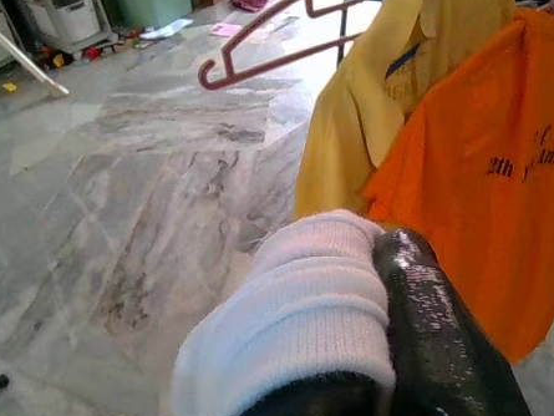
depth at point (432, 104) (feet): 1.6
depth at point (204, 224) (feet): 4.7
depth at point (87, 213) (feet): 5.0
